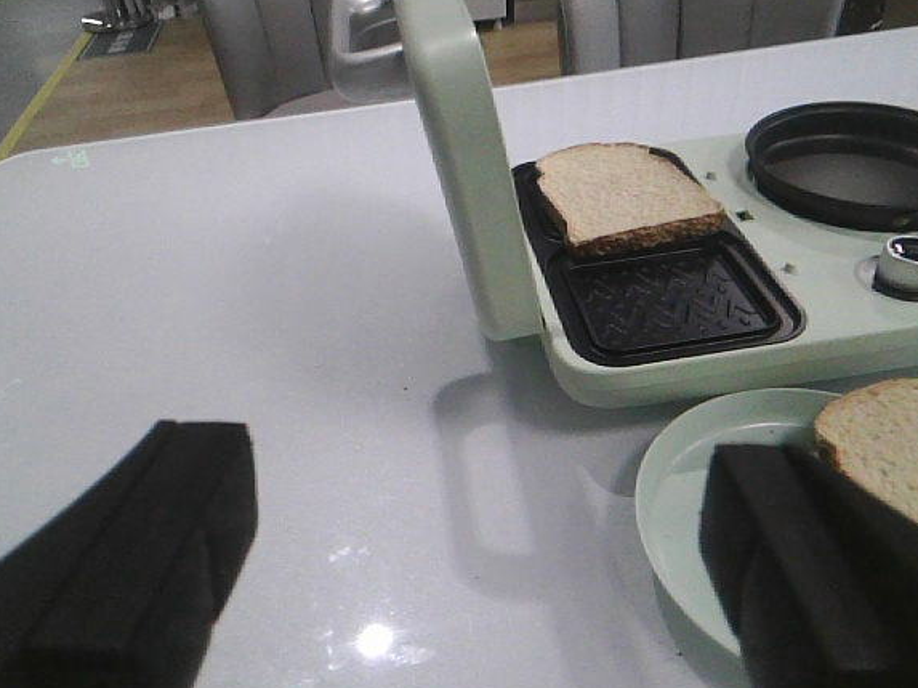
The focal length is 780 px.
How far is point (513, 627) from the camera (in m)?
0.375
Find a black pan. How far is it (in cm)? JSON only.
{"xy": [856, 165], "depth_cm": 59.5}
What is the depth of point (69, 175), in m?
0.790
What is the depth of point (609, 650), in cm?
36.3
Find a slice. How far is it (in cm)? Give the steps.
Pixel: (617, 198)
Edge pixels: (550, 206), (697, 183)
Apparent span = √((697 - 550)² + (206 - 183)²) = 149 px
Physical span ≈ 10.5 cm
Depth = focal length · physical span / apparent span = 780 · 10.5 / 149 = 55.0 cm
